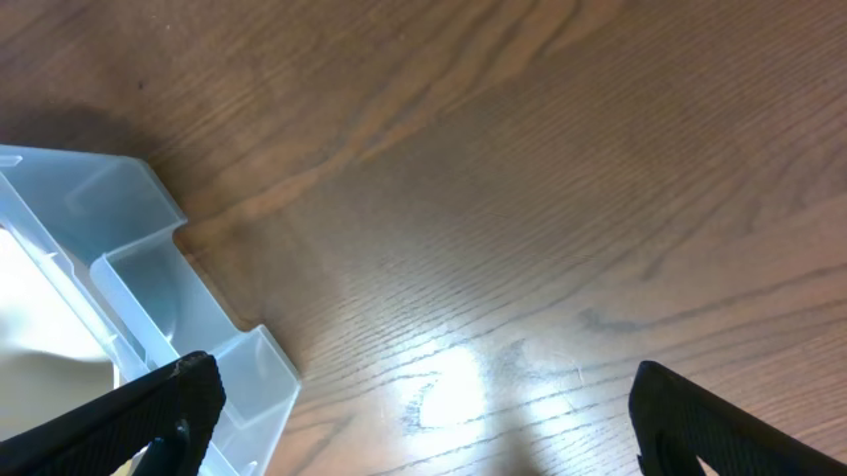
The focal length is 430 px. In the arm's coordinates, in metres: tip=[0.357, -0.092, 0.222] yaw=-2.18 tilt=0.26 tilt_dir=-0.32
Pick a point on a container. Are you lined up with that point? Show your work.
Container: at (160, 304)
Where the gripper would land: (444, 226)
Error right in the image ~ -0.217 m
Error up in the image ~ -0.063 m
Image right, in the arm's axes = (cos(yaw), sin(yaw)) = (cos(-2.18), sin(-2.18)) = (-0.572, -0.820)
Image up, in the arm's axes = (-sin(yaw), cos(yaw)) = (0.820, -0.572)
Move = error right * image right + error up * image up = -0.217 * (-0.572, -0.820) + (-0.063) * (0.820, -0.572) = (0.072, 0.214) m
Goal = tip + move = (0.357, -0.092) + (0.072, 0.214) = (0.429, 0.122) m
Length of the move = sqrt(0.072**2 + 0.214**2) = 0.226 m
Lined up (within 0.02 m)? 0.226 >= 0.02, so no
